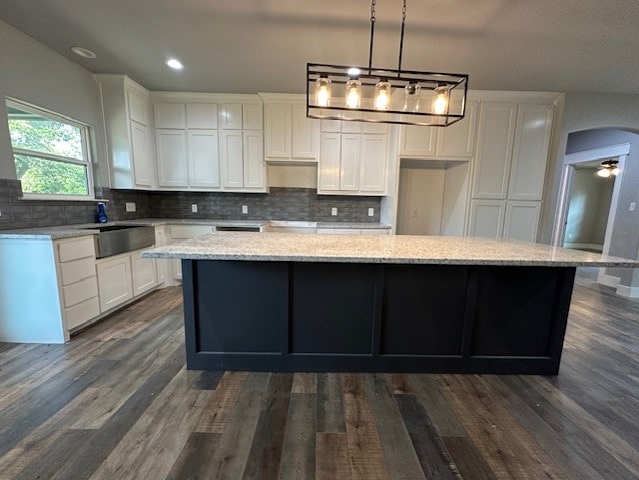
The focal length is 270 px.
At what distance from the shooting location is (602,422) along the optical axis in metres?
1.55

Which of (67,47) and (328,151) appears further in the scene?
(328,151)

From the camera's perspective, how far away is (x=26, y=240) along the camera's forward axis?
2.14m

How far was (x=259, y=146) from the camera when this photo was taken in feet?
13.0

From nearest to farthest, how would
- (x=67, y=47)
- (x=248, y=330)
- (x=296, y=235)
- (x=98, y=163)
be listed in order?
(x=248, y=330) → (x=296, y=235) → (x=67, y=47) → (x=98, y=163)

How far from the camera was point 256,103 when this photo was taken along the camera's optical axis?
12.7 ft

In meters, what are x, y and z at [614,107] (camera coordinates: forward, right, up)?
(3.54, 3.85, 1.73)

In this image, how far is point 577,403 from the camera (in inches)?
66.6

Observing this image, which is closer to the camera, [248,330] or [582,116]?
[248,330]

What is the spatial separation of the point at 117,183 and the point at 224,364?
9.82 ft

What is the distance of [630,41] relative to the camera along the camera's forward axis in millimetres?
2377

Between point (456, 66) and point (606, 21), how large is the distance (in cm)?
112

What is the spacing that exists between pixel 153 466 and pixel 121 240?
2.37m

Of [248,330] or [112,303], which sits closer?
[248,330]

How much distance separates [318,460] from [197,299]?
3.92ft

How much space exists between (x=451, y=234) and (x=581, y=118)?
215 centimetres

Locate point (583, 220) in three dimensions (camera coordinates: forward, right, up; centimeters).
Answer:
(781, 761, 56)

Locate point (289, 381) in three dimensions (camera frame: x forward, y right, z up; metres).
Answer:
(1.84, -0.21, -0.96)

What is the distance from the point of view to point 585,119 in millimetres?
3541

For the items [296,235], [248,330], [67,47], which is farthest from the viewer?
[67,47]

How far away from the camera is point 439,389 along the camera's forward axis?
5.90 ft

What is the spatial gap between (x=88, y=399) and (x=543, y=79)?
201 inches

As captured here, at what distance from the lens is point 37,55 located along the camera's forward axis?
261 centimetres
